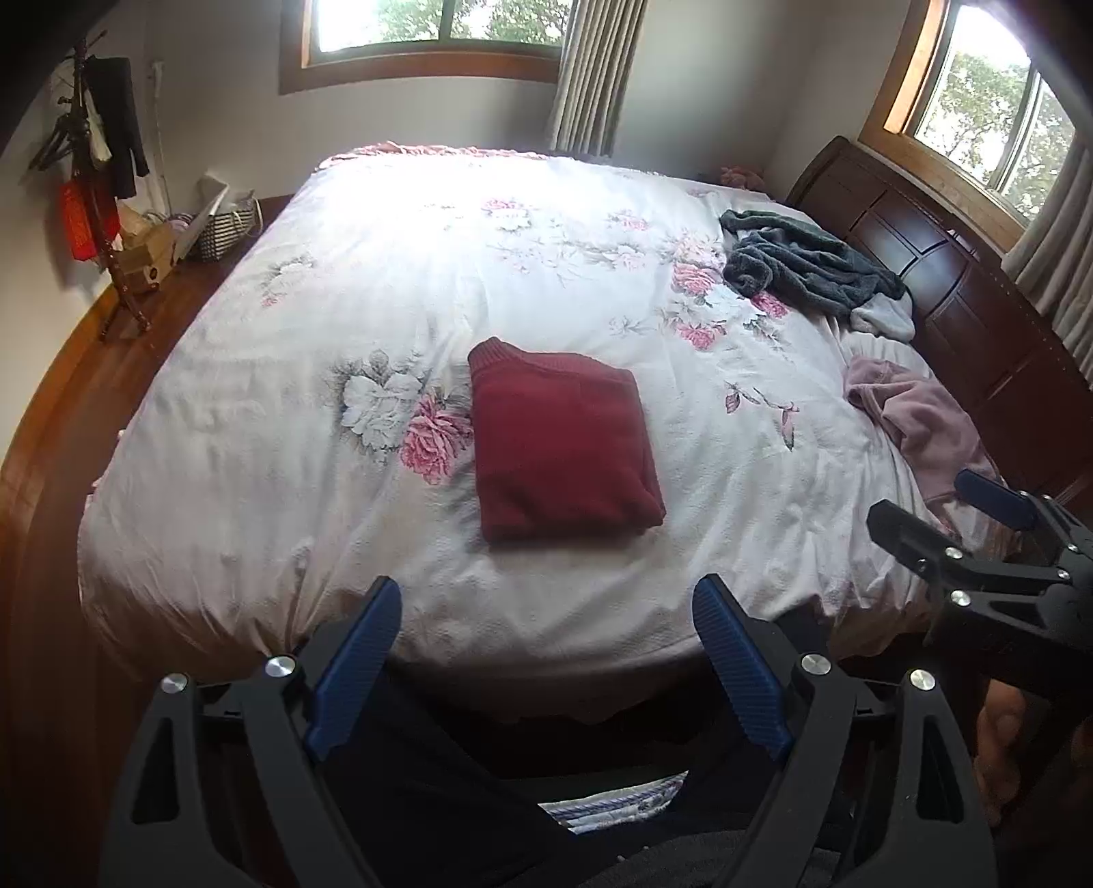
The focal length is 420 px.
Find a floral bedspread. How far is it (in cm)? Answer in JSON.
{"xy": [294, 458], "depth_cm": 47.2}
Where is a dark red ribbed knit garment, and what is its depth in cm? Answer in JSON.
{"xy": [563, 458], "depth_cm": 50.8}
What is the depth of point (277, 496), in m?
0.439
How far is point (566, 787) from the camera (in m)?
0.372
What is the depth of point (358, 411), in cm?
53.2
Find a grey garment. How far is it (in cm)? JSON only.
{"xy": [787, 257], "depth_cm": 91.0}
